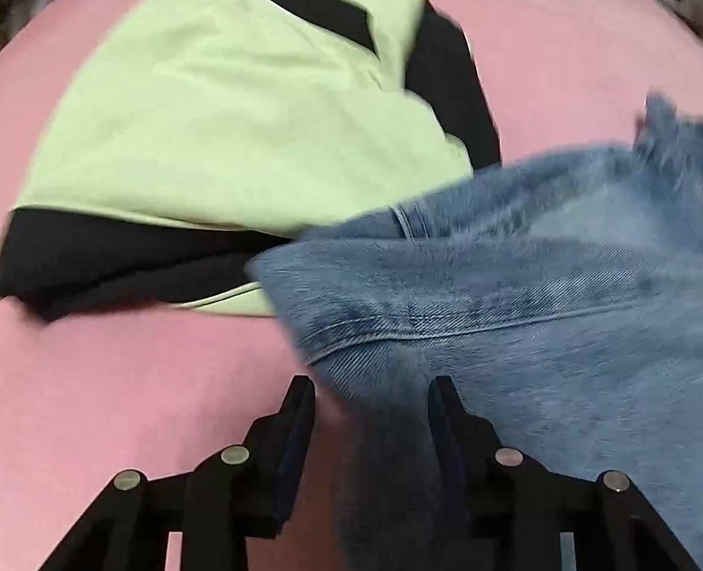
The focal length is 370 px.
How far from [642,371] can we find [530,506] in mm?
119

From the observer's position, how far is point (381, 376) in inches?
4.76

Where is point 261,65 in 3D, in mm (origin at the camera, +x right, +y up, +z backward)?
(-50, 121, -174)

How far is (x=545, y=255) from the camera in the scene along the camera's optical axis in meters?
0.14

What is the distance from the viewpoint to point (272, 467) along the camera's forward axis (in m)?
0.07

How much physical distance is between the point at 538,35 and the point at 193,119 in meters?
0.32

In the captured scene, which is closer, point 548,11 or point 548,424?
point 548,424

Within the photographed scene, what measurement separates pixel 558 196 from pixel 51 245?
0.25m

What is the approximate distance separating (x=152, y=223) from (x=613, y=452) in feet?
0.71

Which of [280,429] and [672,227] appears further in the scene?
[672,227]

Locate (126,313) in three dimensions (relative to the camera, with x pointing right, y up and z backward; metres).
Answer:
(-0.114, -0.014, -0.162)

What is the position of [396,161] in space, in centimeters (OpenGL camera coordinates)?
(1.8, 5.1, -14.7)

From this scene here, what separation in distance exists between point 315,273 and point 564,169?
12.9cm

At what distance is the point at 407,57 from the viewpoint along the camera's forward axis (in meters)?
0.18

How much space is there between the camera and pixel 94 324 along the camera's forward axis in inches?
6.29

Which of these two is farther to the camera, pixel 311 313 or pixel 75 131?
pixel 75 131

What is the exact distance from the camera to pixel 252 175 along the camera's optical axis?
5.56 inches

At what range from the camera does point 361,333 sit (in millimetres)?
123

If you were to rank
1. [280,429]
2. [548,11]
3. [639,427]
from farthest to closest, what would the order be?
[548,11] → [639,427] → [280,429]

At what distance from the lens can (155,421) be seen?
0.14 meters

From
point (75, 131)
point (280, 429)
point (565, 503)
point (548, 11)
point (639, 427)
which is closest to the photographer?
point (565, 503)

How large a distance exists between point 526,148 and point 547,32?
0.21m

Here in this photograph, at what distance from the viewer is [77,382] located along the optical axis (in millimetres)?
145
